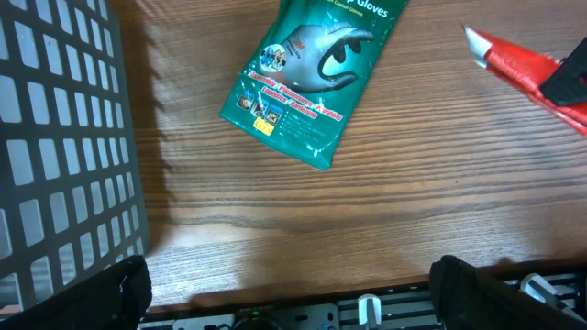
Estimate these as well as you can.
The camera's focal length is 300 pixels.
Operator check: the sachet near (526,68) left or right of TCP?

right

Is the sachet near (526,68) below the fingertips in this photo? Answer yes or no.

no

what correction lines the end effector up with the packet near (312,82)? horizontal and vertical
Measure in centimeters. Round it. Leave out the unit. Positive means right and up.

2, 1

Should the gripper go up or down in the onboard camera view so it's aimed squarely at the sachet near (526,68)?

up

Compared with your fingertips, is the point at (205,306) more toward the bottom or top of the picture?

bottom

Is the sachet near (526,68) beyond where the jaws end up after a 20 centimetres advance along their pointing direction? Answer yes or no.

no

